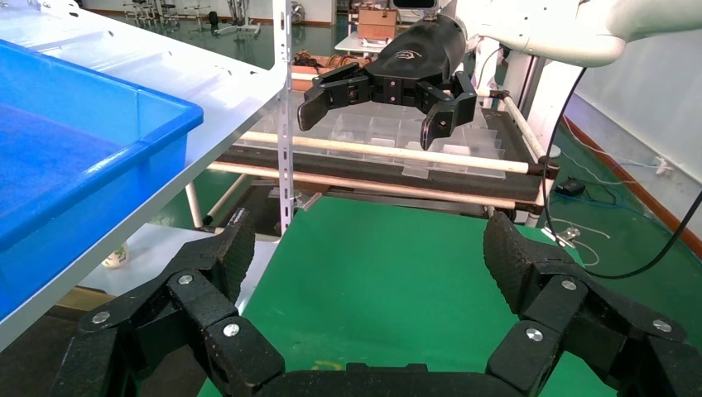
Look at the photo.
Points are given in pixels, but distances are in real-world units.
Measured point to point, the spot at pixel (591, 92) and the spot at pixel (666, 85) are 0.77 meters apart.
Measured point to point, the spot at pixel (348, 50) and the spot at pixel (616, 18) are 2.56 meters apart.
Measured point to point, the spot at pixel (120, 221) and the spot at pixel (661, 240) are 2.66 meters apart.
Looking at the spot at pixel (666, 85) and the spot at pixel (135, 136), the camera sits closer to the spot at pixel (135, 136).
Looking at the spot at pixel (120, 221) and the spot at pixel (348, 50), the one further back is the spot at pixel (348, 50).
